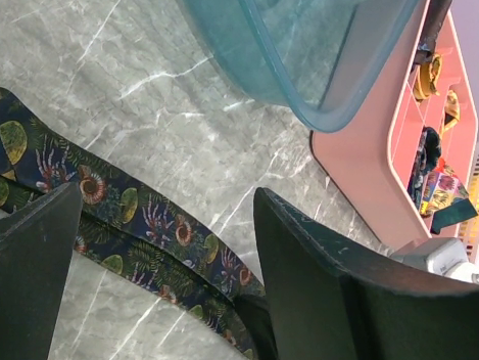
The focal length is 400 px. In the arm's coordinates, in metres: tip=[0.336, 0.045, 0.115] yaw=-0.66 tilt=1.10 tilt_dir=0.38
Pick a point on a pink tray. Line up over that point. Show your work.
Pink tray: pixel (368, 159)
Where the gripper would land: (50, 177)
Gap right in the picture ~ 0.285 m
Gap up in the picture ~ 0.008 m
Picture right, in the arm's axes = (cos(yaw), sin(yaw)) = (cos(-0.66), sin(-0.66)) = (0.790, -0.613)
Picture up, in the arm's axes = (-sin(yaw), cos(yaw)) = (0.613, 0.790)
Move = gap right * picture right + gap up * picture up = 0.285 * (0.790, -0.613) + 0.008 * (0.613, 0.790) = (0.230, -0.168) m
Goal = tip + move = (0.336, 0.045) + (0.230, -0.168) = (0.566, -0.123) m
Distance to move = sqrt(0.230**2 + (-0.168)**2) = 0.285 m
Lined up before the move (within 0.02 m)? 0.285 >= 0.02, so no
